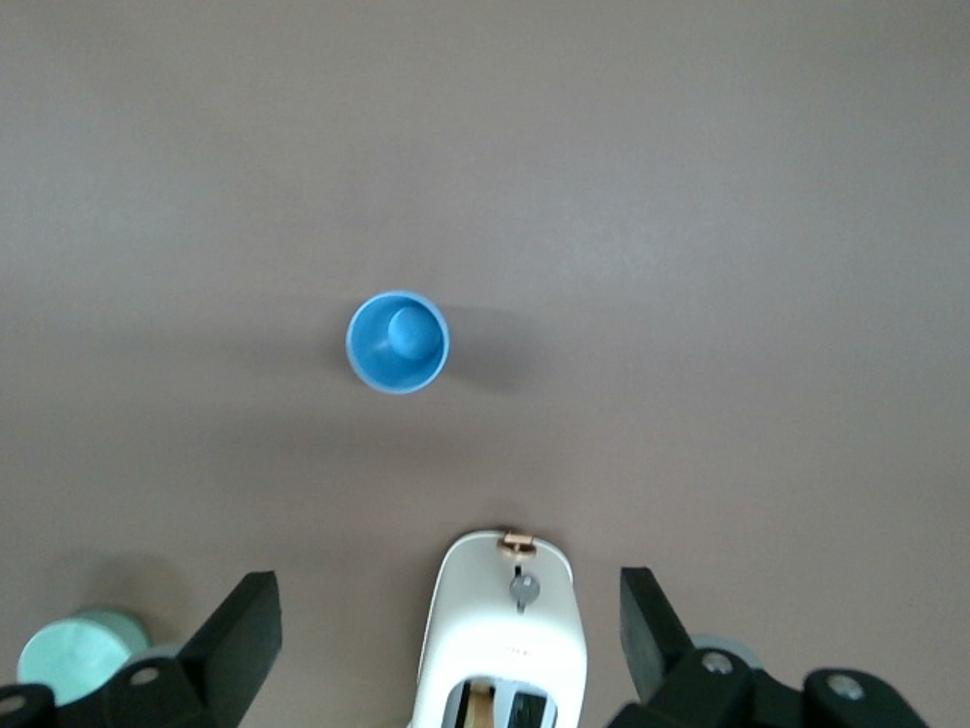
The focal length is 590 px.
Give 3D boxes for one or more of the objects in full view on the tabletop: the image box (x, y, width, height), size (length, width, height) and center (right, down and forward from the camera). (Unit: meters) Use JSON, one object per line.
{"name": "blue cup", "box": [346, 291, 104, 103], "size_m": [0.088, 0.080, 0.069], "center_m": [-0.078, -0.022, 0.549]}

